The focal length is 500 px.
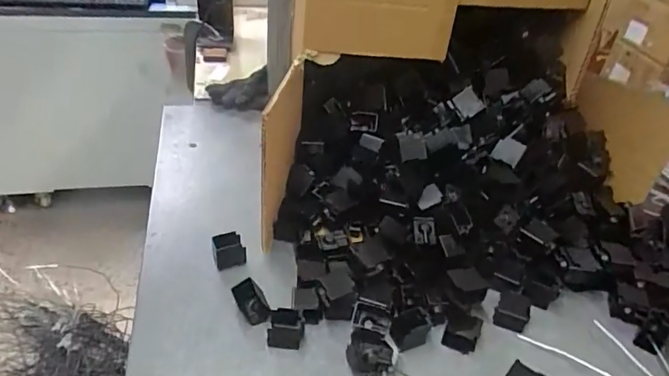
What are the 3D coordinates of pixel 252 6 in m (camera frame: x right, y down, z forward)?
(-0.269, -0.593, 1.640)

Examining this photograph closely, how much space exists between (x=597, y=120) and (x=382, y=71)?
13.15 inches

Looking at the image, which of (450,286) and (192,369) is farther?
(450,286)

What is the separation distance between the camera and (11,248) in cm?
175.2

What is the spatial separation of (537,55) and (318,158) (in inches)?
14.78

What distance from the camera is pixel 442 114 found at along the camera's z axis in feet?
2.46

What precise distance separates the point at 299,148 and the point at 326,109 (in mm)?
80

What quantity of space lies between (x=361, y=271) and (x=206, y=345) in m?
0.20

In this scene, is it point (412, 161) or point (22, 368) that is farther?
point (22, 368)

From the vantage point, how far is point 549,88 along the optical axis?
766 millimetres

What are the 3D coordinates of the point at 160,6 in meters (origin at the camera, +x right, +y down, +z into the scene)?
(-0.553, -0.578, 1.593)

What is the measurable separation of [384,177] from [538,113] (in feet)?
0.83

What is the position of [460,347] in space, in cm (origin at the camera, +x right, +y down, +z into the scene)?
(14.4, 18.1, 57.0)

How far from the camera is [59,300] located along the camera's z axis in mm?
1488

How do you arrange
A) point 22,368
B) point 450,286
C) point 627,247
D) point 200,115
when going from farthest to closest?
point 22,368
point 200,115
point 627,247
point 450,286

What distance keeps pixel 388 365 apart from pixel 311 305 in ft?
0.36

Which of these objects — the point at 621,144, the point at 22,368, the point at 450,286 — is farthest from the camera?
the point at 22,368

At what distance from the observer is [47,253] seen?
1.72 metres

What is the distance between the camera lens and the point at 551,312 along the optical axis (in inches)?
25.38

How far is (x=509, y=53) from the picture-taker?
2.525 ft

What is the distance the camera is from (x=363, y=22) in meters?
0.88

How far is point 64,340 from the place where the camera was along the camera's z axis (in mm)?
1211

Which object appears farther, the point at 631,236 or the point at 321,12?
the point at 321,12
